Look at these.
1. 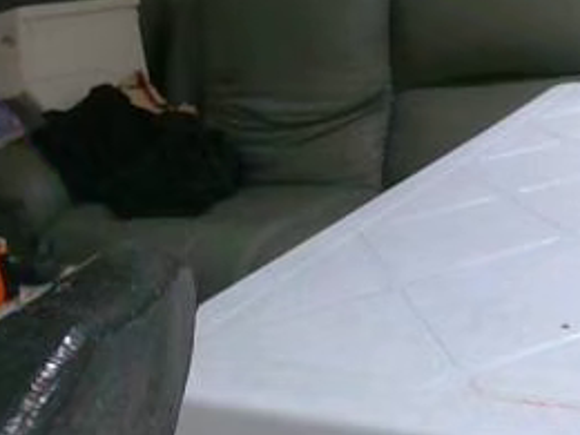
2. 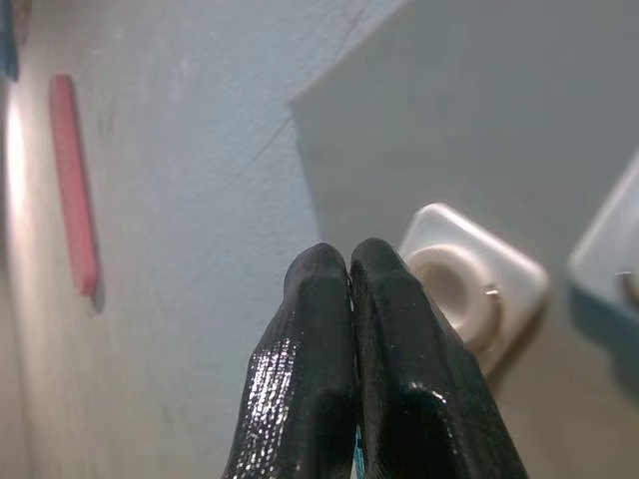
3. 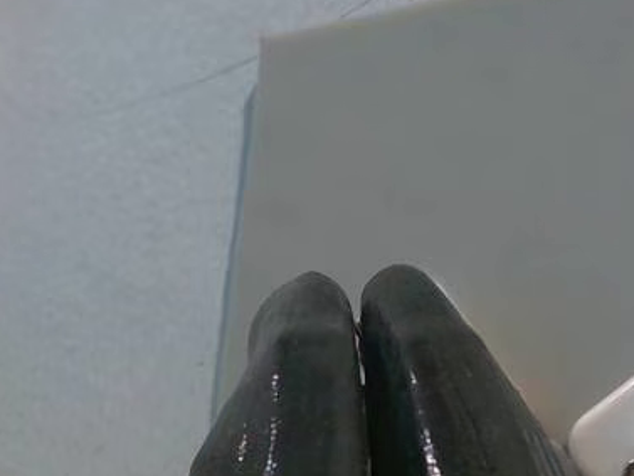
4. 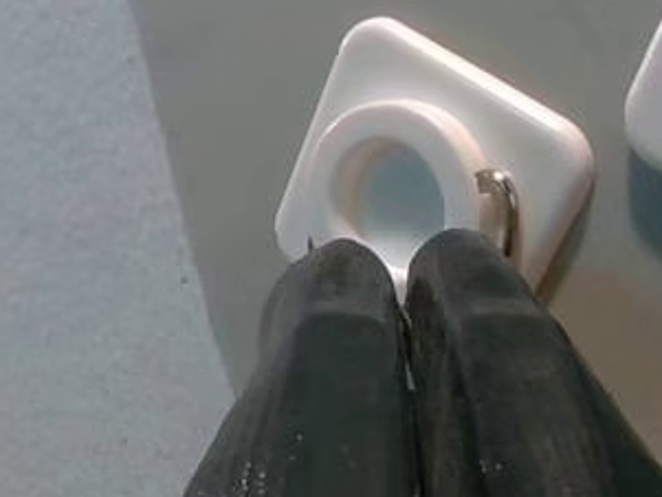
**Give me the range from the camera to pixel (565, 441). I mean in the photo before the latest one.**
112 millimeters

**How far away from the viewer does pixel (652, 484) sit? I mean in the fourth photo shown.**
64 millimeters

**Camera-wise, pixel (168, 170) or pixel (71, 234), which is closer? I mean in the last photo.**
pixel (168, 170)

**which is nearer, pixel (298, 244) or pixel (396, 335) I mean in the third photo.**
pixel (396, 335)

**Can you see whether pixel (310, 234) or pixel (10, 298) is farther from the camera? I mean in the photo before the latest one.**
pixel (10, 298)

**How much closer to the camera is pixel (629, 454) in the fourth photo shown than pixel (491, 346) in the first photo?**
313 millimeters

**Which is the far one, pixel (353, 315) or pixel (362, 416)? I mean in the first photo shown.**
pixel (353, 315)

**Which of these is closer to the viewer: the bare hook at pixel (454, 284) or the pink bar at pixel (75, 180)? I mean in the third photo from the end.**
the bare hook

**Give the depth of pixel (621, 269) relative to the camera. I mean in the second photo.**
83 millimeters

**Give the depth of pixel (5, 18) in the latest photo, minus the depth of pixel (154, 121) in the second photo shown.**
-100 millimeters

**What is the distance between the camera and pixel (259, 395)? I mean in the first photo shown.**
367 millimeters

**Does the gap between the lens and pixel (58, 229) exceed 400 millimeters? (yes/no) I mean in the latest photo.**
no

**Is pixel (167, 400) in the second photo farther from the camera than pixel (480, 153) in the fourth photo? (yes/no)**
yes

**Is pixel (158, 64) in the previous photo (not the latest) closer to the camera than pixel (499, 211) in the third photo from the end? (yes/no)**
no

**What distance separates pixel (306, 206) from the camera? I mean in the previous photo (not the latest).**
161 millimeters

